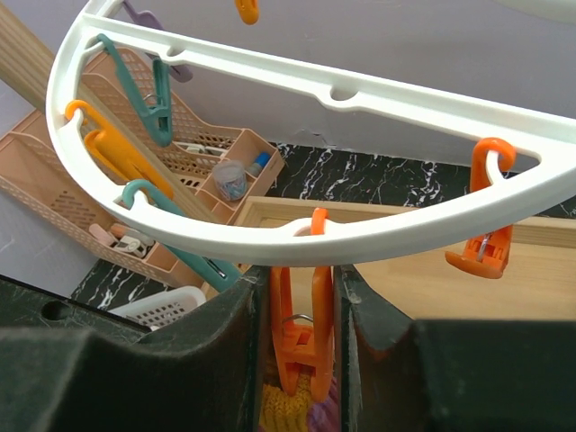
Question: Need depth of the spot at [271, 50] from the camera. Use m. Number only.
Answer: 0.69

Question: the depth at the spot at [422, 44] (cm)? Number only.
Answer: 54

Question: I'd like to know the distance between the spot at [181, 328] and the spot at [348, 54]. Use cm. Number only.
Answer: 62

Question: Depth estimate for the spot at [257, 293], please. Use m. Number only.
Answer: 0.11

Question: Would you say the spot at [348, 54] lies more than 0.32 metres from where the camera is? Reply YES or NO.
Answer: YES.

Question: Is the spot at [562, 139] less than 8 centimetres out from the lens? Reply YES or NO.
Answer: NO.

